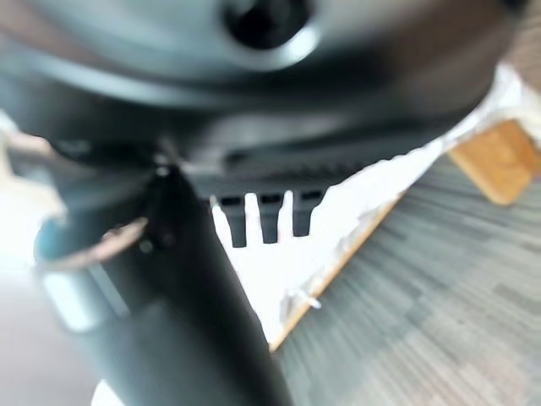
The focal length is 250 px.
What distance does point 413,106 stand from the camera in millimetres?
64

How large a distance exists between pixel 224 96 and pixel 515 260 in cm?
87.2

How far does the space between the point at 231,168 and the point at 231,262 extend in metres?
0.030

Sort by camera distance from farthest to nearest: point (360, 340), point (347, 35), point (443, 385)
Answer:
point (360, 340) > point (443, 385) > point (347, 35)

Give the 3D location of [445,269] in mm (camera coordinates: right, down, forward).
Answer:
(539, 177, 780)

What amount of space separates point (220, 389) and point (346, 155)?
7.4cm

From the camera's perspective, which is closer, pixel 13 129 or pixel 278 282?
pixel 13 129

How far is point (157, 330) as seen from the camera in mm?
61

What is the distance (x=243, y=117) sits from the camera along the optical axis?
0.189 ft

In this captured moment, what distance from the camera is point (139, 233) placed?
61 millimetres

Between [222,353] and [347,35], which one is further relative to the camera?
[222,353]

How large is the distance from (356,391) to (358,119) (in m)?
1.009

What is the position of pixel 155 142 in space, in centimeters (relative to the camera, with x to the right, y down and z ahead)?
(-2.7, -1.6, 6.1)

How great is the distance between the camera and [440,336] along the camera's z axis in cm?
69.7

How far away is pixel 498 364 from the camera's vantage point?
0.562 meters

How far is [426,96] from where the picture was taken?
61 mm

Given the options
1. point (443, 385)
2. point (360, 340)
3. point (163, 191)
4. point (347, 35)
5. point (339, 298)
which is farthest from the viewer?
point (339, 298)

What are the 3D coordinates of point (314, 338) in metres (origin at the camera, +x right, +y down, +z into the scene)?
(0.197, 0.555, 1.114)

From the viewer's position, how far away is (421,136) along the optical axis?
2.99 inches

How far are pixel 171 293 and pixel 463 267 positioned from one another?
0.904 meters

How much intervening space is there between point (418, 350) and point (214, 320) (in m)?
0.875

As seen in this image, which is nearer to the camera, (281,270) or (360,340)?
(281,270)

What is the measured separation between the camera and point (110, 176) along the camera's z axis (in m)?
0.060
